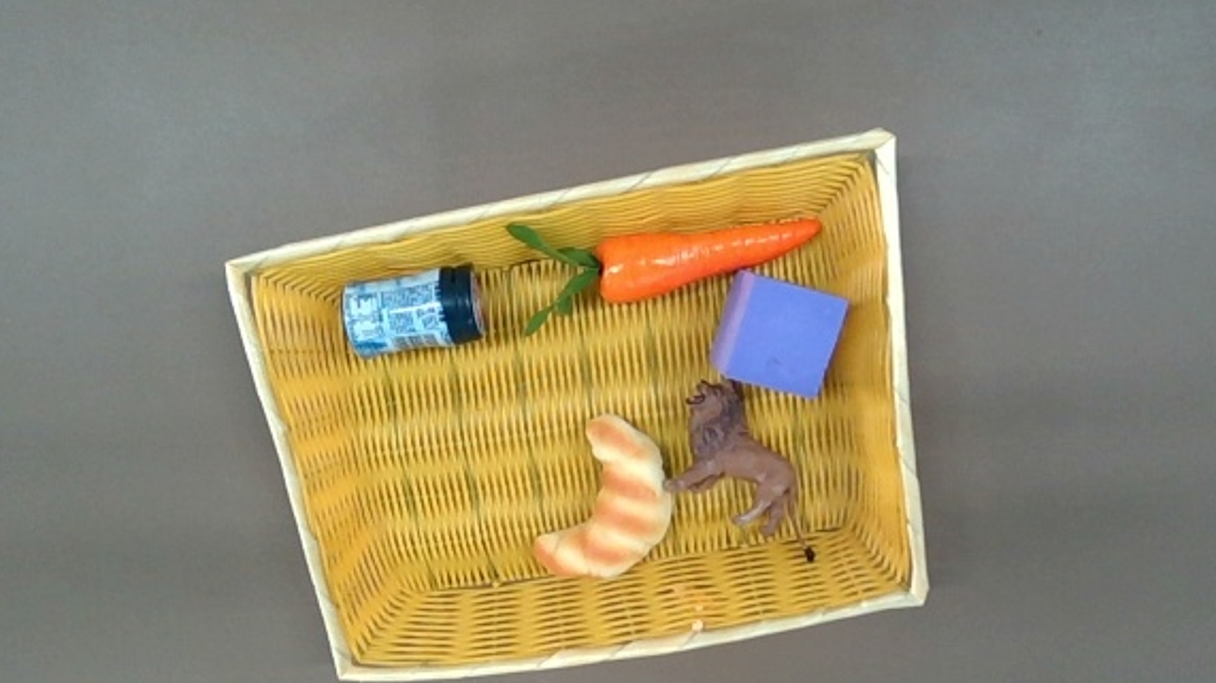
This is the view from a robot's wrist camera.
Which would be more likely to stick out past the edges of a small coaster if placed on it, the purple block @ (780, 328) or the yellow basket @ (431, 460)?
the yellow basket
If one were laid flat on top of the other, which could end up completely hidden from above, the purple block @ (780, 328) or the yellow basket @ (431, 460)?
the purple block
